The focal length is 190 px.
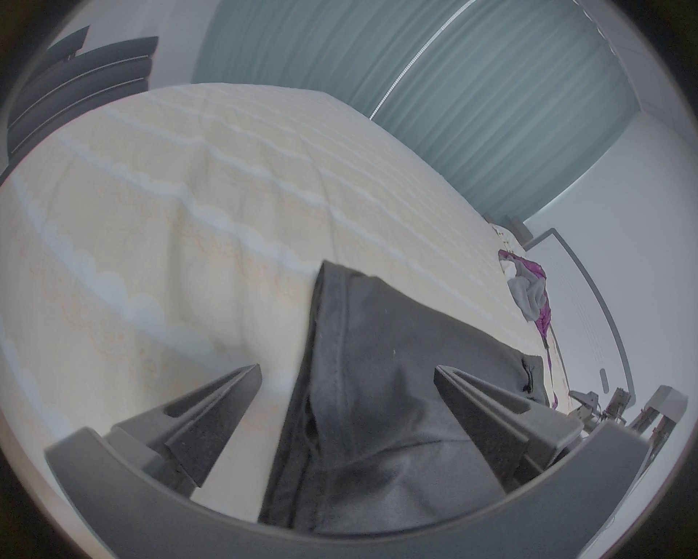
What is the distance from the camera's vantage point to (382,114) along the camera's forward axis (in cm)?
104.6

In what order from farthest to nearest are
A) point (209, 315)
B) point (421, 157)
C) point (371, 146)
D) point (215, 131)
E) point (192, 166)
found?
point (421, 157), point (371, 146), point (215, 131), point (192, 166), point (209, 315)

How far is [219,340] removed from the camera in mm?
77

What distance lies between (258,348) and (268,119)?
0.34m

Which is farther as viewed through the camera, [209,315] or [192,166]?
[192,166]

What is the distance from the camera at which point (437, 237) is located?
0.32m

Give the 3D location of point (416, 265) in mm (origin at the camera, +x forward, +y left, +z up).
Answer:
(217, -81, 17)

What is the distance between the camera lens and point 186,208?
0.10 meters

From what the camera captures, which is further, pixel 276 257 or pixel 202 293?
pixel 276 257

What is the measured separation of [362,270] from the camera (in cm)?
16.1

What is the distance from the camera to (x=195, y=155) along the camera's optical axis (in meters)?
0.12

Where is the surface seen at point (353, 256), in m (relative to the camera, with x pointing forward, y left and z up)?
(0.164, -0.004, 0.021)

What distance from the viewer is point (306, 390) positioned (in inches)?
3.47

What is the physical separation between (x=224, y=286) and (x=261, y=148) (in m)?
0.18

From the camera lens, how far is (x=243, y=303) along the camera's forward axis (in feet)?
0.30

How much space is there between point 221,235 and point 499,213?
2.16 meters

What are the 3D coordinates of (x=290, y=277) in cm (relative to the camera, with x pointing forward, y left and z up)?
(11.8, 3.7, 0.1)

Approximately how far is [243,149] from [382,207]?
7.35 inches

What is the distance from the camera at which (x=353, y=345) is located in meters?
0.12

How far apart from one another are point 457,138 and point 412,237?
147.6 cm

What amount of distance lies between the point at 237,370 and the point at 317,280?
7.5 cm

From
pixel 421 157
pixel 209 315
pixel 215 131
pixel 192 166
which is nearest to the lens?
pixel 209 315

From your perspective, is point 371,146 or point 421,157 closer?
point 371,146
